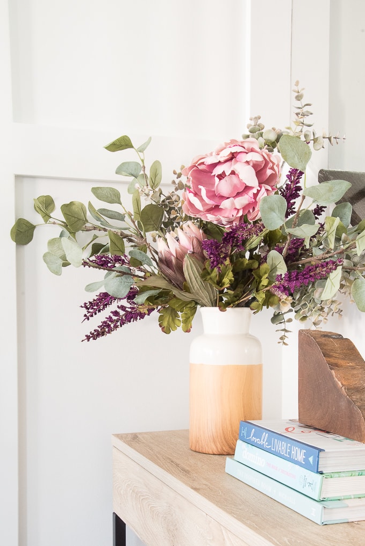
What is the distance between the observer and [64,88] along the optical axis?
1.10 metres

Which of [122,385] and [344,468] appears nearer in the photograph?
[344,468]

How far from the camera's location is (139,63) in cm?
115

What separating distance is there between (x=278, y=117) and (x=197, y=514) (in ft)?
2.79

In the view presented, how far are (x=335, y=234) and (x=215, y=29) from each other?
0.62 metres

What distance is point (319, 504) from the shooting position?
0.58 m

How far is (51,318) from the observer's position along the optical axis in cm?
107

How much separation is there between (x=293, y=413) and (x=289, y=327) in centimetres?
19

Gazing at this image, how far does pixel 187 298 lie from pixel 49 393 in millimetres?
378

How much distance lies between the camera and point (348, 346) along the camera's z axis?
29.8 inches

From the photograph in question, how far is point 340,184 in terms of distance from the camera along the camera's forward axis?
2.39ft

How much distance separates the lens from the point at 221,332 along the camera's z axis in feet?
2.90

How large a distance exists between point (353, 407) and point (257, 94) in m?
0.77

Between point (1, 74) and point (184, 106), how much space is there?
14.8 inches

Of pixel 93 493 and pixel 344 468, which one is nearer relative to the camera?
pixel 344 468

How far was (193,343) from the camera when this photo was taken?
916mm

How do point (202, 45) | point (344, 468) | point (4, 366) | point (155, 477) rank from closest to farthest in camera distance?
1. point (344, 468)
2. point (155, 477)
3. point (4, 366)
4. point (202, 45)

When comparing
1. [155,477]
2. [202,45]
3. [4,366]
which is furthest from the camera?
[202,45]

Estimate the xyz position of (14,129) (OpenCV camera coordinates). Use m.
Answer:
(-0.32, -0.27, 1.04)

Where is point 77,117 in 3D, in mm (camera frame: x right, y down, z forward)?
(-209, -312, 1108)

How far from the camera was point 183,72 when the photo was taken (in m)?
1.18

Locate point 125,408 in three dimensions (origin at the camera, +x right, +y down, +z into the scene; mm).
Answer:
(-115, 274, 1119)
